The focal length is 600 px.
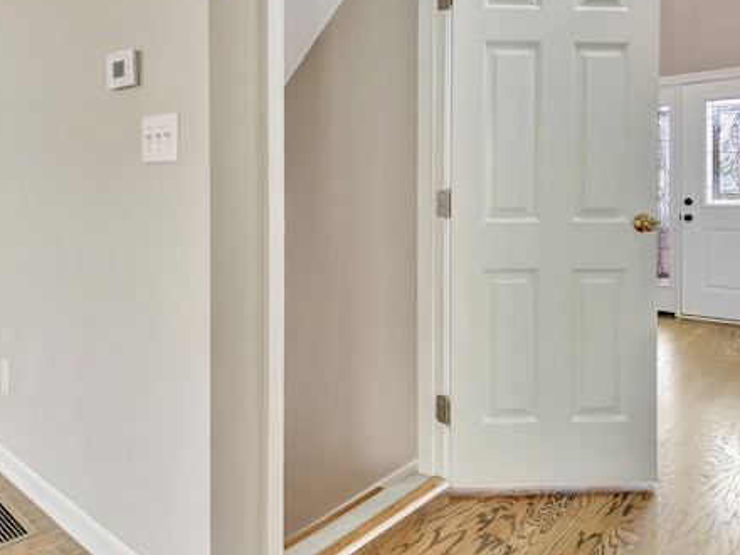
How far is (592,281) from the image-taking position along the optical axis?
206cm

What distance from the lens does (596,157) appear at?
2.02 m

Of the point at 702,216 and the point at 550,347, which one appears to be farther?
the point at 702,216

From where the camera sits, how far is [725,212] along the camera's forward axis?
15.9 ft

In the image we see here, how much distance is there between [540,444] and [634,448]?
330 mm

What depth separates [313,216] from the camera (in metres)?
2.09

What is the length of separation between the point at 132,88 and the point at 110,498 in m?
1.13

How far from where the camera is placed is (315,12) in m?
1.98

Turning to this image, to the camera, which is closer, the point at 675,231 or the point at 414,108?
the point at 414,108

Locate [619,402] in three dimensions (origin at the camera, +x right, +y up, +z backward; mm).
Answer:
(874, -436, -2088)

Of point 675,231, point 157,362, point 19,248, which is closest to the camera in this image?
point 157,362

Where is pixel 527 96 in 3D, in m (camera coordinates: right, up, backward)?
(0.54, 0.62, -2.01)

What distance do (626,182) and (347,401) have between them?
1247 mm

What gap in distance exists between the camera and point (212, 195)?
1.33m

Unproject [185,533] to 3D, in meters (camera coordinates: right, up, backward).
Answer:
(-0.43, -0.60, -1.46)

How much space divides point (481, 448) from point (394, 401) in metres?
0.37

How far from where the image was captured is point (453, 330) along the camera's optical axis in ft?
6.88

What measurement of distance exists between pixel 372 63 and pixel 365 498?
61.1 inches

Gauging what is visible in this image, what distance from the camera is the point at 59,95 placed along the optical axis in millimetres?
1879

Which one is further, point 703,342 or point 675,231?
point 675,231

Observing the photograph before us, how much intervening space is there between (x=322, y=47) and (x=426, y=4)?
40cm

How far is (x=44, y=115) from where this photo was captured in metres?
1.97

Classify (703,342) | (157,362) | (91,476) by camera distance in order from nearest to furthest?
(157,362) < (91,476) < (703,342)
